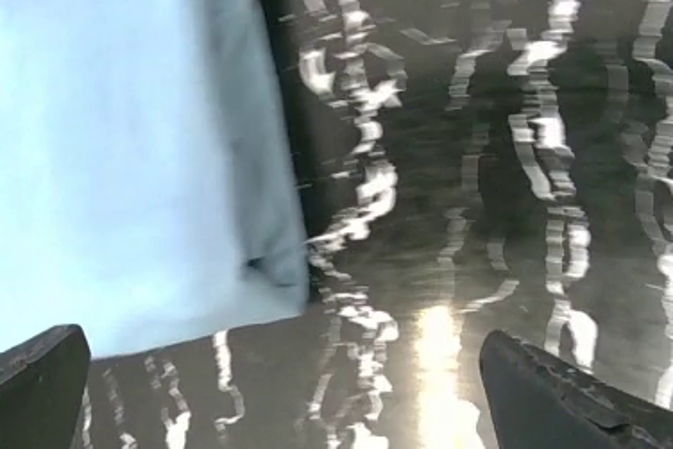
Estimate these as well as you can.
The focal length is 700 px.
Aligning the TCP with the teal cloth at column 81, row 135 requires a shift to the left.
